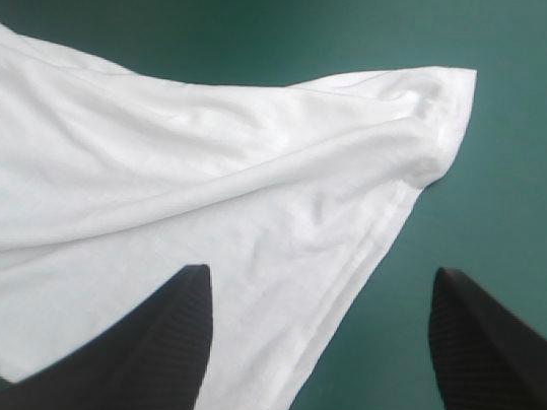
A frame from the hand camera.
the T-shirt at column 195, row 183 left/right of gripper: left
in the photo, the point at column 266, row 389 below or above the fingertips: below
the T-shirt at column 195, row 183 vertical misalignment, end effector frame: down: 2.5 inches
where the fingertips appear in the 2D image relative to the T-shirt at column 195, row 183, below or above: below
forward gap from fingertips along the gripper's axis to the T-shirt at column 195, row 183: 9.2 inches
